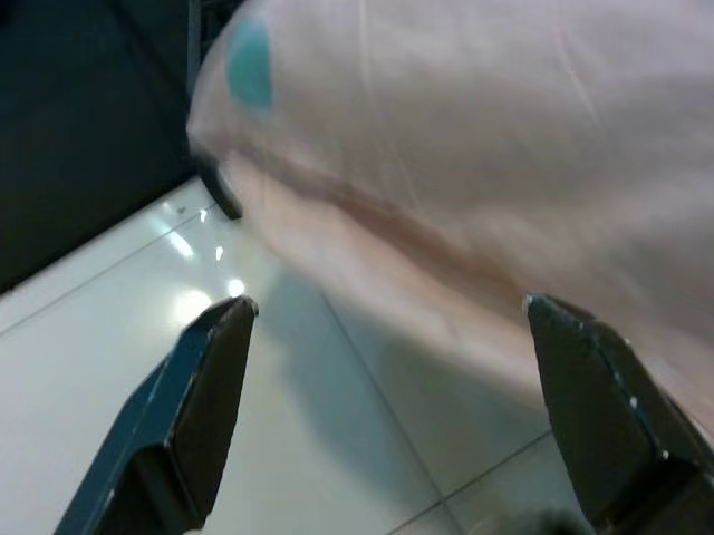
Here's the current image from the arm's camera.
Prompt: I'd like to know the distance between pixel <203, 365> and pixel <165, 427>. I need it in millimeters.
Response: 14

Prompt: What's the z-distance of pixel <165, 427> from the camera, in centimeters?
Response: 6.9

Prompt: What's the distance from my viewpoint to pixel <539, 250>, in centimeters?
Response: 14.6

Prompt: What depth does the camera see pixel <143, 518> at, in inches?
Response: 2.6

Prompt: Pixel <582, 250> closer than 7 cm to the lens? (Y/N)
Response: N

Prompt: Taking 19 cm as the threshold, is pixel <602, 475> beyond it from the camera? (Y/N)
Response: N

